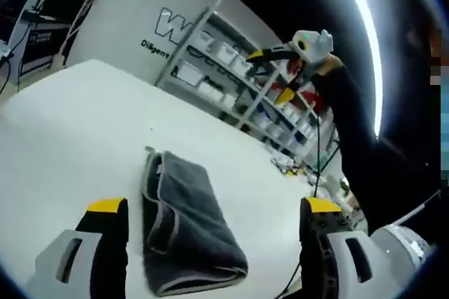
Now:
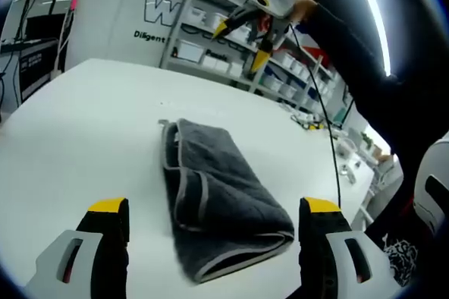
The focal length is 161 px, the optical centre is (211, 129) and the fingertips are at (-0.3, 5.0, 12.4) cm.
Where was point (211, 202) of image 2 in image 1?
[180, 235]
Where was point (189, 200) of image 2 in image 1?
[163, 231]
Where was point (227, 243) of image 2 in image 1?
[188, 269]
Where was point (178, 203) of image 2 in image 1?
[153, 232]
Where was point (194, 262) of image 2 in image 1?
[158, 279]
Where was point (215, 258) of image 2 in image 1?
[176, 279]
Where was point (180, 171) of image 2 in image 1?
[158, 205]
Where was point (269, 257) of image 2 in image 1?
[223, 286]
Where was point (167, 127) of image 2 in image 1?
[152, 157]
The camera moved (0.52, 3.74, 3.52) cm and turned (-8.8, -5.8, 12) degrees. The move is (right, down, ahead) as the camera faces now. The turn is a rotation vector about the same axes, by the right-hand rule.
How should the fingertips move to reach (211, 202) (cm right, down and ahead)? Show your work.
Same point in image 1: (180, 235)
Lens distortion: too large to triangulate
Estimated depth ≈ 17.1 cm
Right of the camera ≈ 0.0 cm
Down from the camera ≈ 8.3 cm
Offset = (right, down, depth) - fingertips = (0.0, 8.3, 17.1) - (-0.3, 5.0, 12.4) = (0.3, 3.3, 4.7) cm
Between the fingers? no
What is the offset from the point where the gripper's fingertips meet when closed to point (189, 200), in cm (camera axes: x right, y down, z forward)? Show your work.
Same point in image 1: (163, 231)
Lens distortion: too large to triangulate
Estimated depth ≈ 17.1 cm
Right of the camera ≈ -2.5 cm
Down from the camera ≈ 8.1 cm
Offset = (right, down, depth) - fingertips = (-2.5, 8.1, 17.1) - (-0.3, 5.0, 12.4) = (-2.2, 3.1, 4.7) cm
Between the fingers? no
